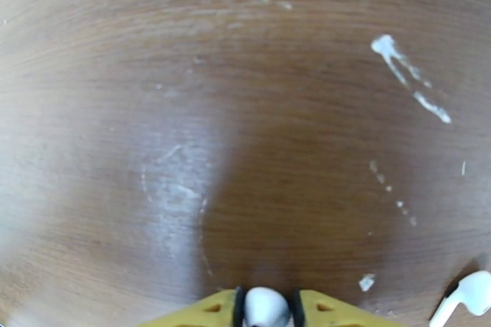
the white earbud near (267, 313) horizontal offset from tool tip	left by 4 mm
